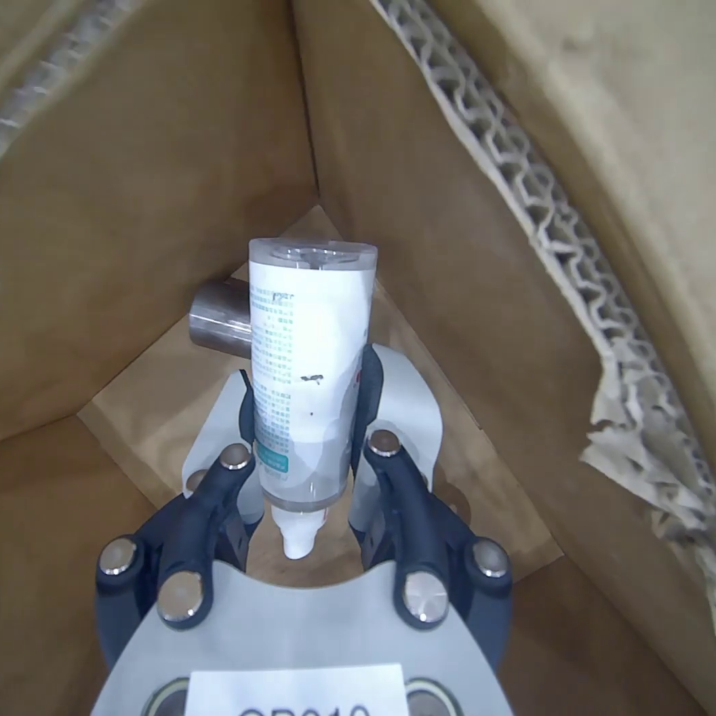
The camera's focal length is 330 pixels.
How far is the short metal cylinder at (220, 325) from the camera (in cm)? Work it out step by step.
True span ≈ 4.2 cm
Opposite edges: (220, 279), (220, 351)
Apparent span = 351 − 279 = 72 px
Depth = focal length × true span / apparent span = 330 × 4.2 / 72 = 19.2 cm
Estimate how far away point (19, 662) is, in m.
0.123
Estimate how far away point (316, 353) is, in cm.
9.5
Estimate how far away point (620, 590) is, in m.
0.144
